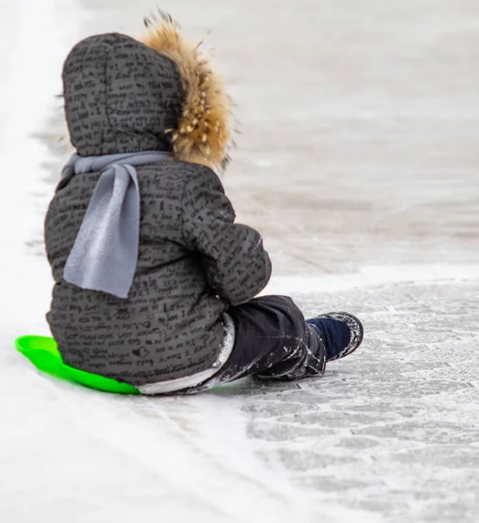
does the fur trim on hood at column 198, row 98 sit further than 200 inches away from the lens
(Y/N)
N.
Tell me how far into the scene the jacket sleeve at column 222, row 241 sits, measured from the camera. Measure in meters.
Approximately 2.065 meters.
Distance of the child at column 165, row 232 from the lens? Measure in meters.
Approximately 2.057 meters.
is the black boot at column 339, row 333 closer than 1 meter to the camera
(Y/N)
N.
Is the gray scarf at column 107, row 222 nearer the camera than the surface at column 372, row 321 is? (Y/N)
Y.
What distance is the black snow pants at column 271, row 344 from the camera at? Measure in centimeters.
Approximately 219.1 centimeters.
